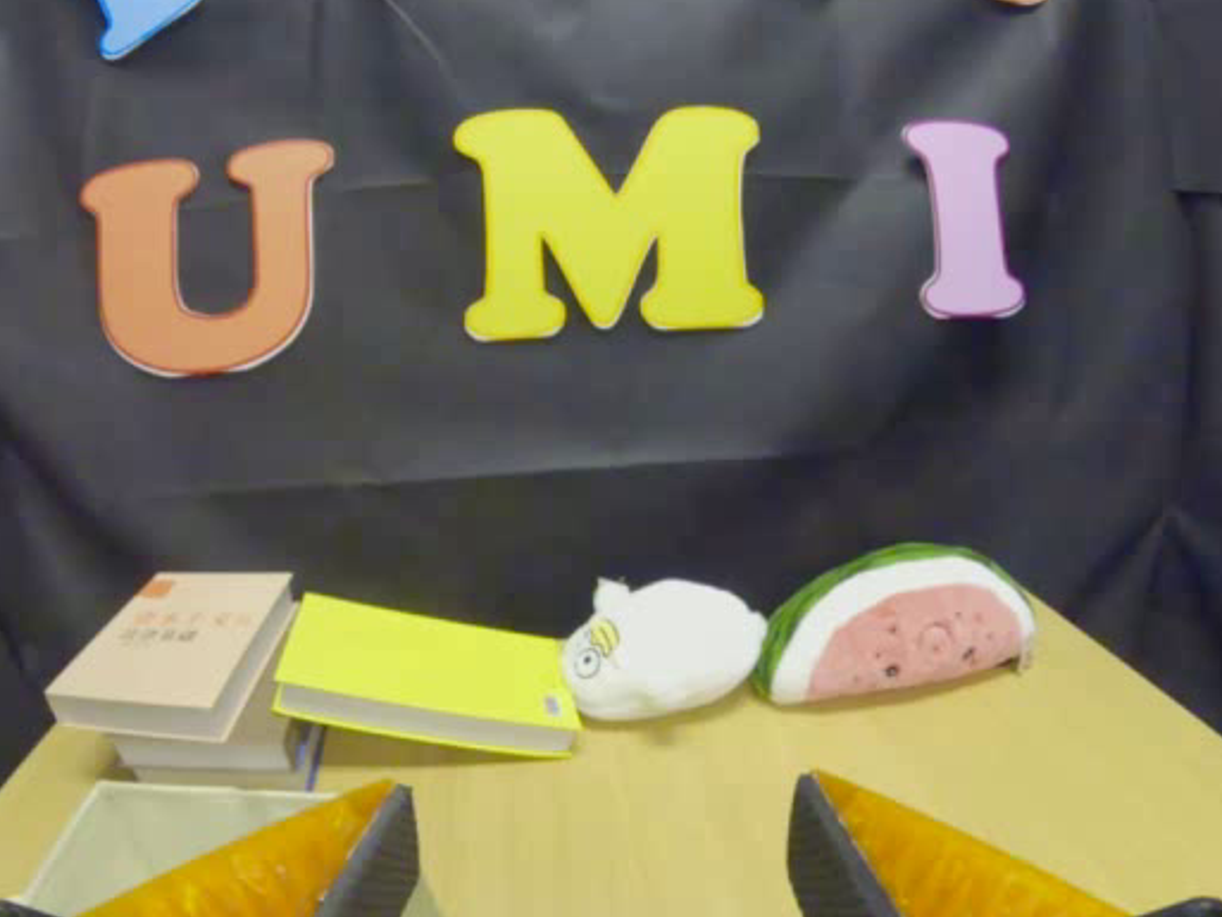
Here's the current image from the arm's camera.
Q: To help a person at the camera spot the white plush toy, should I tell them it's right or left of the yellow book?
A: Right
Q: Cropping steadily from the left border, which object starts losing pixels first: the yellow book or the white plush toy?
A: The yellow book
